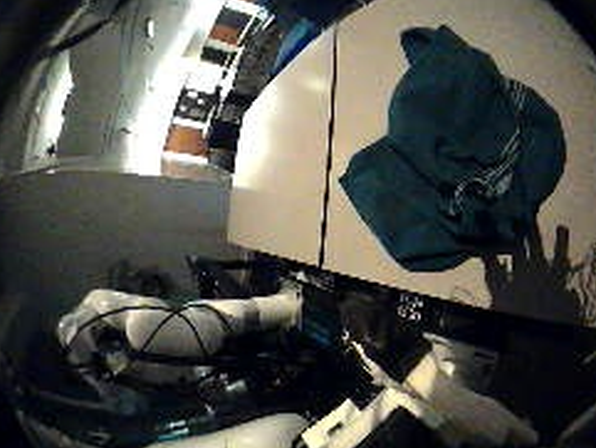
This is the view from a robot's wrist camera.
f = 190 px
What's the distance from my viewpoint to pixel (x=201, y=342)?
It's 28.7 cm away.

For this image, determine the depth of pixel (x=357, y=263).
Somewhere near 32.5 cm.

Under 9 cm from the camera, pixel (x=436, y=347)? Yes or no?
No

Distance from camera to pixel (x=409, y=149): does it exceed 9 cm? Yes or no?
Yes

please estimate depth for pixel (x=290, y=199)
Depth: 54.9 cm.

